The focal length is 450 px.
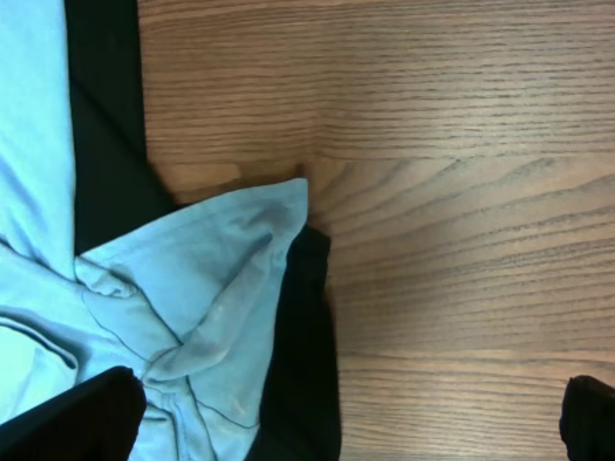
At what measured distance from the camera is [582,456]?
3.25 inches

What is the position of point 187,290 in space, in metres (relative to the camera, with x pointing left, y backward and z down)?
(0.072, -0.279, 0.036)

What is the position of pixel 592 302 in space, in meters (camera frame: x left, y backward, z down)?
(-0.172, -0.252, 0.044)

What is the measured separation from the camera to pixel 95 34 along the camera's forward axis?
27.5 cm

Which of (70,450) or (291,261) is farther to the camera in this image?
(291,261)

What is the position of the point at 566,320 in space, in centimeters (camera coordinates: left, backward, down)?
(-15.8, -25.7, 5.5)

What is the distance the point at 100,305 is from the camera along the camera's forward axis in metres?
0.28

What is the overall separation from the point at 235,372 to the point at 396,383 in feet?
0.34

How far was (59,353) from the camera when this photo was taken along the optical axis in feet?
0.96

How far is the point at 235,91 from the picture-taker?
0.901ft

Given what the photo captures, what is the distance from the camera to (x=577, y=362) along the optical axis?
0.852ft

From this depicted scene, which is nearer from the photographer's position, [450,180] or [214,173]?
[450,180]

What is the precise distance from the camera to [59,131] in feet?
0.92

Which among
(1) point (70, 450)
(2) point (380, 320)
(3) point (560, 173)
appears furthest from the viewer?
(2) point (380, 320)

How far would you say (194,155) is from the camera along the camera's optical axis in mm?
286

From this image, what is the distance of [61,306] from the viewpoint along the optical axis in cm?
29.2

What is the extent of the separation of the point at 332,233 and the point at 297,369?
89 mm

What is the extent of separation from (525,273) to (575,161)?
7.2 cm

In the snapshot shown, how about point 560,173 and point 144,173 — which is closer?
point 560,173

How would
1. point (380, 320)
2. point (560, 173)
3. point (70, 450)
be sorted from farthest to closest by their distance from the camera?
1. point (380, 320)
2. point (560, 173)
3. point (70, 450)

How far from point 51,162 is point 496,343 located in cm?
29.3

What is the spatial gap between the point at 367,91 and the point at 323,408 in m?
0.20

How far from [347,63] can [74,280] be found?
8.28 inches
